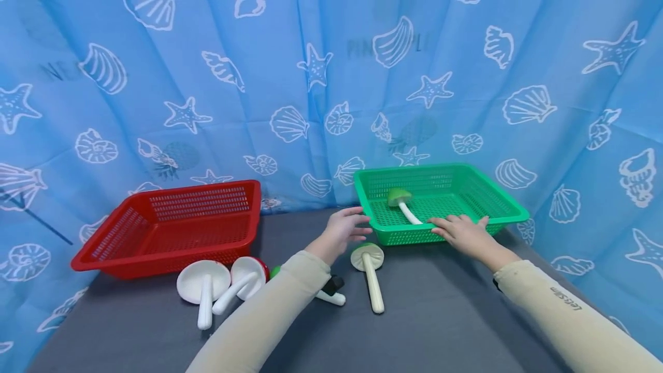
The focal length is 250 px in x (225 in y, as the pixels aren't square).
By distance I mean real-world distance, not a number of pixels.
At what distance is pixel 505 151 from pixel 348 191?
0.434 meters

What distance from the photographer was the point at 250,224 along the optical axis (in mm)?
548

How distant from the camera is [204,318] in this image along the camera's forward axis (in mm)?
424

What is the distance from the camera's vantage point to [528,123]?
589mm

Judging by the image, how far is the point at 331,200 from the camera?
0.723 m

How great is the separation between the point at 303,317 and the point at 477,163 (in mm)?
622

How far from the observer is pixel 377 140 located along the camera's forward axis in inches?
26.12

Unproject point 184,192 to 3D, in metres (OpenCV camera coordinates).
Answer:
(-0.412, 0.023, 0.711)

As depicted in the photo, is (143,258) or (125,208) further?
(125,208)

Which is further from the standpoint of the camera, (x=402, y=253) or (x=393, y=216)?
(x=393, y=216)

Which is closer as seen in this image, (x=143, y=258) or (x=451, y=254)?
(x=143, y=258)

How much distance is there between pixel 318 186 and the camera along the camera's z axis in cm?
67.7

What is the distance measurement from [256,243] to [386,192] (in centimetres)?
40.8

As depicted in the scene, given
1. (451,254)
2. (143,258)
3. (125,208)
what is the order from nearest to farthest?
(143,258) < (451,254) < (125,208)

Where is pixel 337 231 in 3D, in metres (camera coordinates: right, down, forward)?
(0.017, 0.083, 0.401)

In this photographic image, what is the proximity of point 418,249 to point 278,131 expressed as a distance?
18.06 inches

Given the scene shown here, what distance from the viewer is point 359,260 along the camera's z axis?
534 mm

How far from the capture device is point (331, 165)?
67.8 centimetres

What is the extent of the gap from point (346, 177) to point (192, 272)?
17.86 inches

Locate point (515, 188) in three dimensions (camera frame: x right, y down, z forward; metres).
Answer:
(0.499, 0.009, 0.652)

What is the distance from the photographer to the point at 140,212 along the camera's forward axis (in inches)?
26.84

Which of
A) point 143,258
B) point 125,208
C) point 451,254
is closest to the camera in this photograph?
point 143,258

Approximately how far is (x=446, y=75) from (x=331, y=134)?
29.5cm
